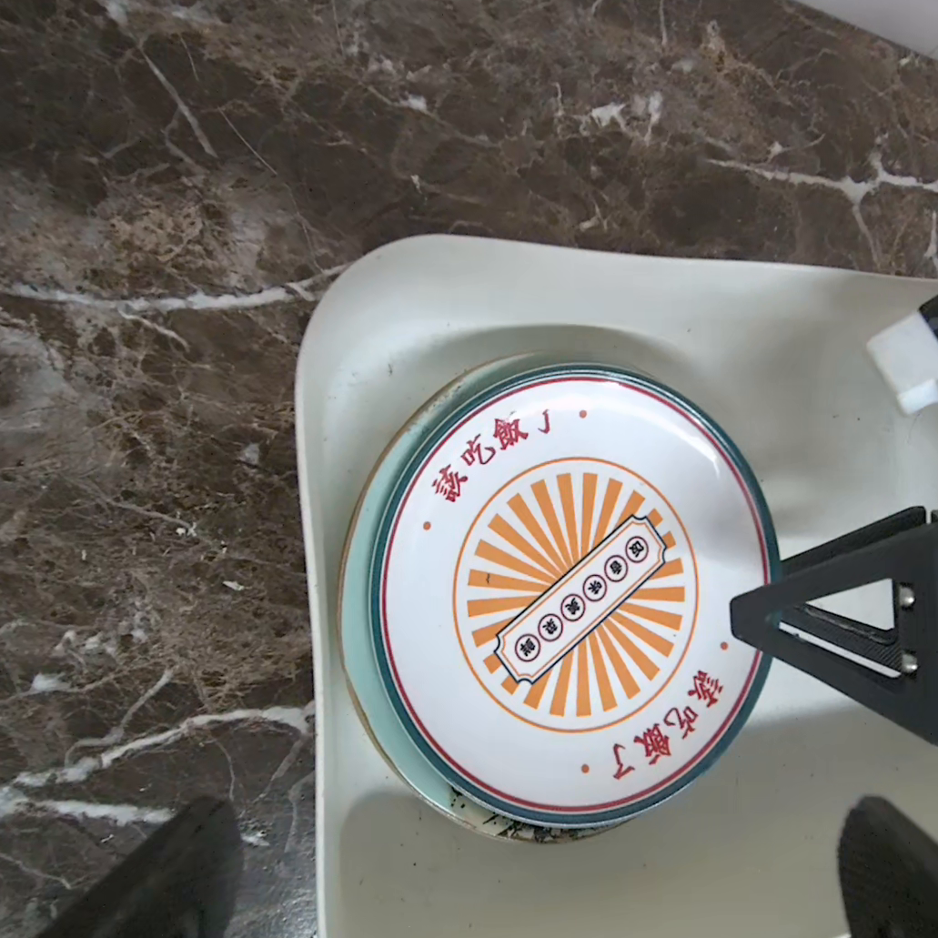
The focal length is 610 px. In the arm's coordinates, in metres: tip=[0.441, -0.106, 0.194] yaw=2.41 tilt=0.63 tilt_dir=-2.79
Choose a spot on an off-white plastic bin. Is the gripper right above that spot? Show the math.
Off-white plastic bin: pixel (476, 932)
Spot straight below the gripper: (402, 658)
Gap right in the image ≈ 0.033 m
Gap up in the image ≈ -0.107 m
Image right, in the arm's axes = (cos(yaw), sin(yaw)) = (cos(2.41), sin(2.41)) = (-0.744, 0.668)
Image up, in the arm's axes = (-sin(yaw), cos(yaw)) = (-0.668, -0.744)
Move = gap right × image right + gap up × image up = 0.033 × (-0.744, 0.668) + (-0.107) × (-0.668, -0.744) = (0.047, 0.102) m
Target = tip + move = (0.441, -0.106) + (0.047, 0.102) = (0.488, -0.004) m
Distance to move = √(0.047² + 0.102²) = 0.112 m
Lined up (within 0.02 m)? 0.112 ≥ 0.02, so no
